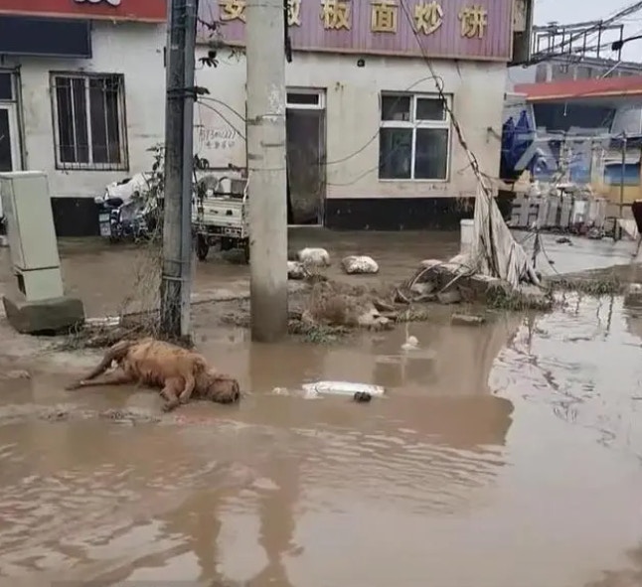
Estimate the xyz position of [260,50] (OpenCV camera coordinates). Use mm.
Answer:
(-523, -2119, 6902)

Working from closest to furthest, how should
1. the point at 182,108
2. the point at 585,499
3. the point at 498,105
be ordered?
1. the point at 585,499
2. the point at 182,108
3. the point at 498,105

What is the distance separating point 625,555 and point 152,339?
154 inches

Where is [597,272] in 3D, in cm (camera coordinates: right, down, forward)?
(396, -30, 1136)

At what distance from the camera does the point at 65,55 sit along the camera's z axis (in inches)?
502

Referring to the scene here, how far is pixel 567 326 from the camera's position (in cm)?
821

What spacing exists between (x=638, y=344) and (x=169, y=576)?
5.66 m

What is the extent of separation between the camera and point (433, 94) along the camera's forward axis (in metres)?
15.7

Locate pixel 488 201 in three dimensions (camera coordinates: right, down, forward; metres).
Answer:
(2.03, -1.12, 9.60)

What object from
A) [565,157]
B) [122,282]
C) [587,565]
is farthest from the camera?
[565,157]

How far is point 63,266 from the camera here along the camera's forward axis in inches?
427

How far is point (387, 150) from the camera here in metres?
15.6

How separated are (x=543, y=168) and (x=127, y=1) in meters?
11.6

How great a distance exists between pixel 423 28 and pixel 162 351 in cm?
1123

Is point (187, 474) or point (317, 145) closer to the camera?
point (187, 474)

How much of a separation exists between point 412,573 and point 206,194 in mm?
8681

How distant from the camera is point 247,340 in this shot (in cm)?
732

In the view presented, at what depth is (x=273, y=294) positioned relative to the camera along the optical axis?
7230mm

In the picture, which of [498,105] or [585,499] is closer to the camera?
[585,499]

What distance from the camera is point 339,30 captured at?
14.6 metres

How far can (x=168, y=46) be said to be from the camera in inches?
265

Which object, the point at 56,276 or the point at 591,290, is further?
the point at 591,290

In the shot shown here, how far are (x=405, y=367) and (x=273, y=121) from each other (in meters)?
2.46
